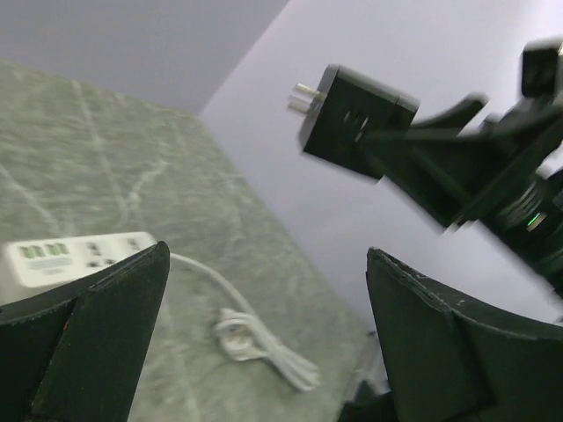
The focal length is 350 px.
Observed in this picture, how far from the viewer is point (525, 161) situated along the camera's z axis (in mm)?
204

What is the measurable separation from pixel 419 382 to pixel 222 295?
0.431 metres

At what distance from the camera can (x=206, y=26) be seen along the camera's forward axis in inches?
27.86

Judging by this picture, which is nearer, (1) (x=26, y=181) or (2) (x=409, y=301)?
(2) (x=409, y=301)

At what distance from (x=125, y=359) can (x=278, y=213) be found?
744 millimetres

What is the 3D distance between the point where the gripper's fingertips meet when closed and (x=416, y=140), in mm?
130

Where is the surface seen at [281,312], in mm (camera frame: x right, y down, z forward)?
(1, 166, 577)

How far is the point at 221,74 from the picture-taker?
0.859 metres

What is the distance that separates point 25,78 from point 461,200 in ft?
2.002

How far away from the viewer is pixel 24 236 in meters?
0.345

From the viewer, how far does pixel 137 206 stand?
499 millimetres

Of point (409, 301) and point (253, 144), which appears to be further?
point (253, 144)

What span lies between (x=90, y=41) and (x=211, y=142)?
1.122ft

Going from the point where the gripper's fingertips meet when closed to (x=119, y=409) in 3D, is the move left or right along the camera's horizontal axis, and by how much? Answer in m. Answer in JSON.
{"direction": "left", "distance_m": 0.044}

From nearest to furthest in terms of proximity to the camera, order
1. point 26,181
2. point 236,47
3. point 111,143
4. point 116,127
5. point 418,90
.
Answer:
point 26,181 < point 111,143 < point 116,127 < point 418,90 < point 236,47

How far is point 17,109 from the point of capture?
0.457 meters

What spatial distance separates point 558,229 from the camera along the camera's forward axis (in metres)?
0.247

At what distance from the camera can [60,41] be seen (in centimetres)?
54.2

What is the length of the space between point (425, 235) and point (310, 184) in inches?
10.79

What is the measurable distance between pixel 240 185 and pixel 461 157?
630 mm

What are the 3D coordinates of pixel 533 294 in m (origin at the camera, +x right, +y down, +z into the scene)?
(0.480, 0.153, 0.646)

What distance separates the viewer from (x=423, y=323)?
0.091 m

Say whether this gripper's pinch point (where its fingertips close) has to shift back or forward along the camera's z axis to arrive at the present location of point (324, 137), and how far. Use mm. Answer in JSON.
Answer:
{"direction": "forward", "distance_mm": 75}

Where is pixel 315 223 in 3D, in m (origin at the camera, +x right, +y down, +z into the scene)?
(0.082, 0.025, 0.813)

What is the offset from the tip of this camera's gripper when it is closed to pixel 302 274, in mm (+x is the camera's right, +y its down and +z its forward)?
(52, 112, 578)

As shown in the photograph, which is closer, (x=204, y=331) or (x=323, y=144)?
(x=323, y=144)

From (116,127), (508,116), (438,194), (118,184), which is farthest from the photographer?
(116,127)
